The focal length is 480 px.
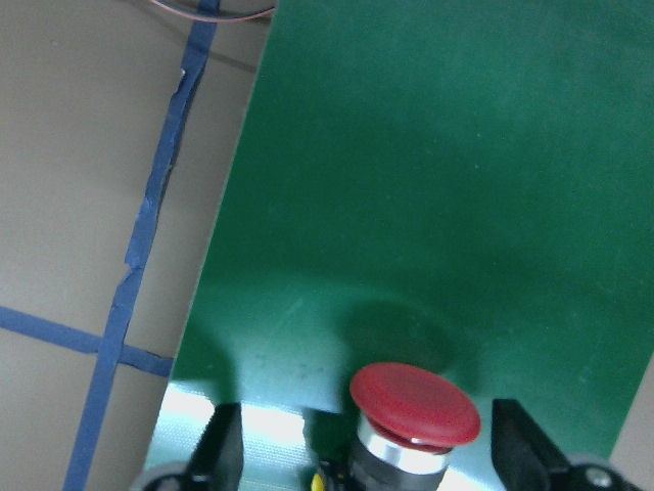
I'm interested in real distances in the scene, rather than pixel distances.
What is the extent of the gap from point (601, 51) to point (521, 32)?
1.01 inches

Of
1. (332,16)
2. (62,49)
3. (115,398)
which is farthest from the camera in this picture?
(115,398)

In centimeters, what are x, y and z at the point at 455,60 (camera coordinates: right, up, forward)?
(3.8, 5.6, 14.5)

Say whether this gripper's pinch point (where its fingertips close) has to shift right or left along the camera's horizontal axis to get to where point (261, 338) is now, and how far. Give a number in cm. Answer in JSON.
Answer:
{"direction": "left", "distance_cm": 3.4}

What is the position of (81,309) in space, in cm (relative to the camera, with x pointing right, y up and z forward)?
(-11.4, -2.9, 21.9)

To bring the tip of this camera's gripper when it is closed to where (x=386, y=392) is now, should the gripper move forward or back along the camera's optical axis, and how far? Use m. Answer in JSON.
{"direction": "back", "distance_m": 0.019}

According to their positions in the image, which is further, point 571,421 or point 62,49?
point 62,49

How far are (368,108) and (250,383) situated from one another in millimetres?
95

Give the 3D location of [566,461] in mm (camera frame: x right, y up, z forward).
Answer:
(56, -51, 112)

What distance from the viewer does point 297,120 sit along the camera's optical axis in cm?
14.5

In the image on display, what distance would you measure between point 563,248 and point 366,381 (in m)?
0.076

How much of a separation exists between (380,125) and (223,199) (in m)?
0.054

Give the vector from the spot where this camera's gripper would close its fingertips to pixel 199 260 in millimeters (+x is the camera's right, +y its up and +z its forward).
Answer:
(-71, 51, 59)

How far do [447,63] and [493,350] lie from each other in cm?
9.2

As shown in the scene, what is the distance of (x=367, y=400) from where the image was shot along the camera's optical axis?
14.1 cm

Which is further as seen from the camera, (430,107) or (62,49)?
(62,49)

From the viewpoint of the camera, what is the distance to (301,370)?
0.154 m

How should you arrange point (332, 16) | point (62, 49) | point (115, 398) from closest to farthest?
point (332, 16), point (62, 49), point (115, 398)

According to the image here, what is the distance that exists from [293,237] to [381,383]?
5.2cm

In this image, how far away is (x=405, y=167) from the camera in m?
0.148

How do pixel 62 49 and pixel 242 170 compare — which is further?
pixel 62 49

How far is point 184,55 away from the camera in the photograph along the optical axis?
8.15 inches

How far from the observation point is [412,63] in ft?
0.474

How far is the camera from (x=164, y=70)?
208mm

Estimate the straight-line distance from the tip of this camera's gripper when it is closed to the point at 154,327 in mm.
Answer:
113

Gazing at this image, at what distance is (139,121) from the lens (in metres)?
0.210

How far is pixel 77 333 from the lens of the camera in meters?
0.220
